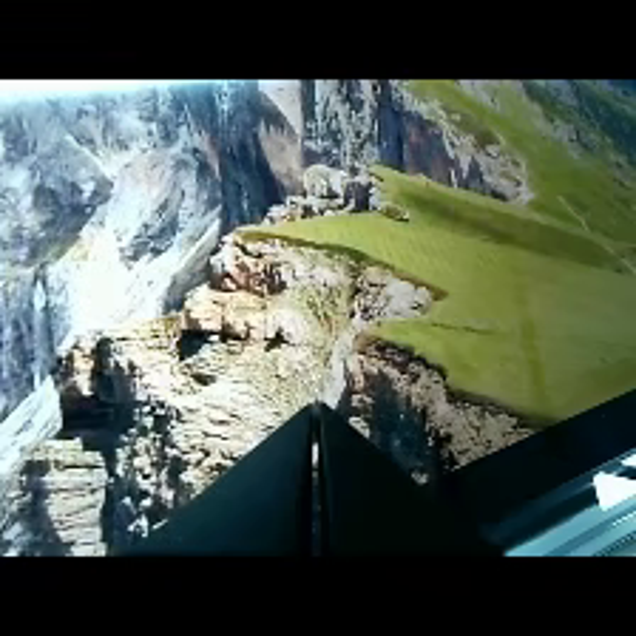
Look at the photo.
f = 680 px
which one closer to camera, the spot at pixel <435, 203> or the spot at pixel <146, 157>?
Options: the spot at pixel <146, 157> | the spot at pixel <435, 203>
the spot at pixel <146, 157>
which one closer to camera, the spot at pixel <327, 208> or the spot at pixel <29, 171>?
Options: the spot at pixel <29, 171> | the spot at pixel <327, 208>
the spot at pixel <29, 171>
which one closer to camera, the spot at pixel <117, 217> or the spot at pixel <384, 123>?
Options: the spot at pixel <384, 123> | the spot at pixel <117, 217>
the spot at pixel <117, 217>
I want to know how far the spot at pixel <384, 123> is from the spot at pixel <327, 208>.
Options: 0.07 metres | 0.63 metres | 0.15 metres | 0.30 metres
0.07 metres
